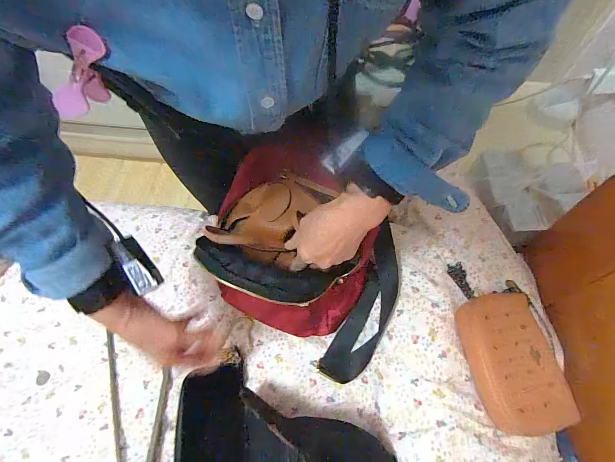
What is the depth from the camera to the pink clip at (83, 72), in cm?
25.7
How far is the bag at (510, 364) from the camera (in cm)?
52.9
